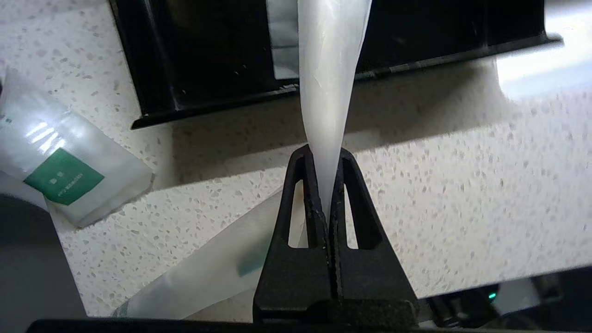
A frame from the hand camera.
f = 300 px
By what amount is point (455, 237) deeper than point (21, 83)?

1.9 in

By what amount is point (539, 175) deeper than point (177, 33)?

1.2 in

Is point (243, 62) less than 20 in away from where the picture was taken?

yes

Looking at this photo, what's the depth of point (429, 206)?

8.3 in

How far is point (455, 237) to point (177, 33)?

9.0 in

